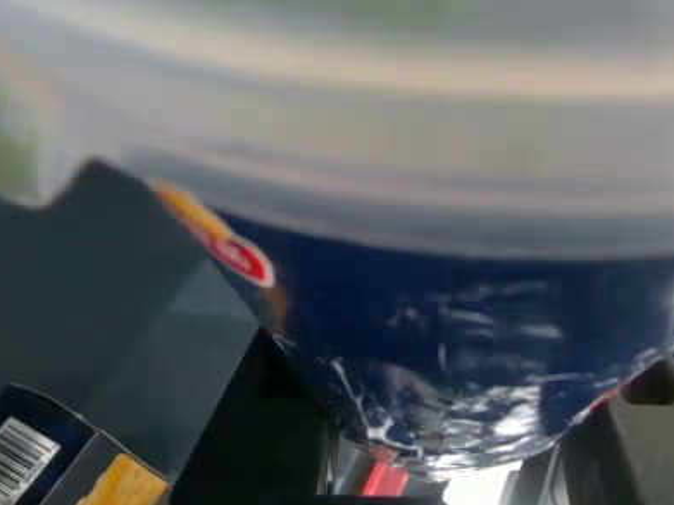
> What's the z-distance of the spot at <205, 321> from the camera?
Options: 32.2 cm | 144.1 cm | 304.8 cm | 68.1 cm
32.2 cm
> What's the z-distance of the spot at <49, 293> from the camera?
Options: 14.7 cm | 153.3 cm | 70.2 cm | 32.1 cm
32.1 cm
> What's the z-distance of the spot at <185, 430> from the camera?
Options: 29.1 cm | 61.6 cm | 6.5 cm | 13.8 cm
29.1 cm
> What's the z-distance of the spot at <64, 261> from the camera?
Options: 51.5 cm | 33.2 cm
33.2 cm
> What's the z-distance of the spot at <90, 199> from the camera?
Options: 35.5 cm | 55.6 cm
35.5 cm
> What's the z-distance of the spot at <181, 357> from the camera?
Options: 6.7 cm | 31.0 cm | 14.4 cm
31.0 cm
